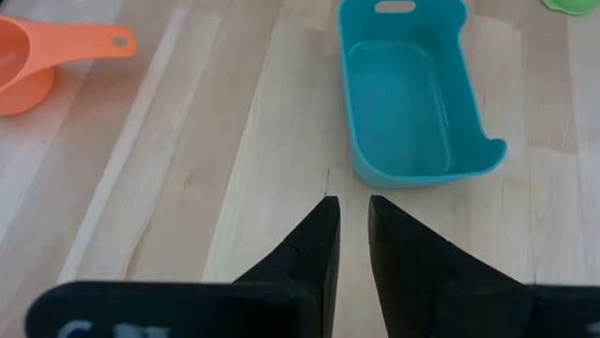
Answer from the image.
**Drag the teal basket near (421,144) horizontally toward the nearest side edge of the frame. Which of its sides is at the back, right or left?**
left

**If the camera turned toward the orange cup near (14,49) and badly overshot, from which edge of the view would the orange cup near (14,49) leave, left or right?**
right

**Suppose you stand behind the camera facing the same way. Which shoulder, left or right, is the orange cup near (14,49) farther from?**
right

